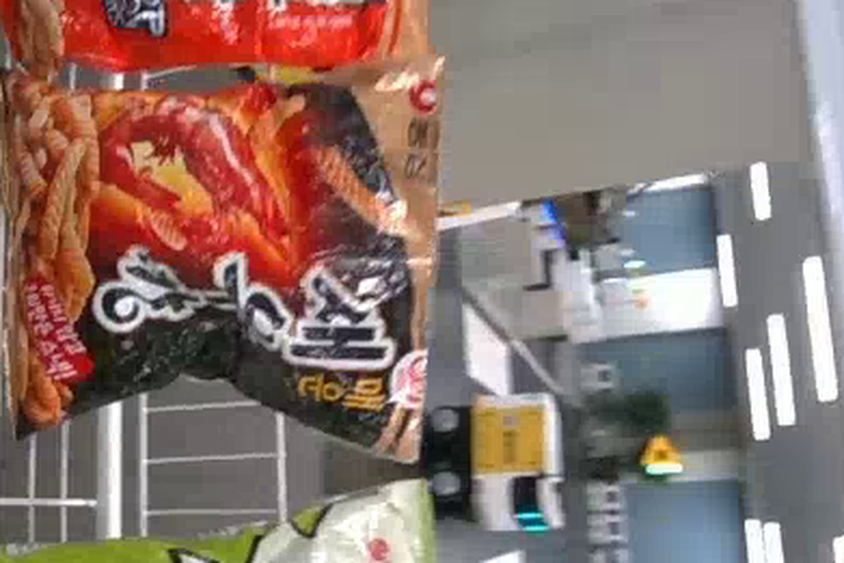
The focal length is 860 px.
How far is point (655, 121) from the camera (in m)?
1.711
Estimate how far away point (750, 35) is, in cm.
144.8
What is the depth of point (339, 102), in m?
0.348
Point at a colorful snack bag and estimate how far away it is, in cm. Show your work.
Pixel: (240, 234)
Endpoints: (9, 259), (430, 259)
Size in pixels = 430 - 9 = 421 px
True size: about 18.3 cm
Distance from the camera = focal length * true size / size in pixels = 860 * 18.3 / 421 = 37.4 cm
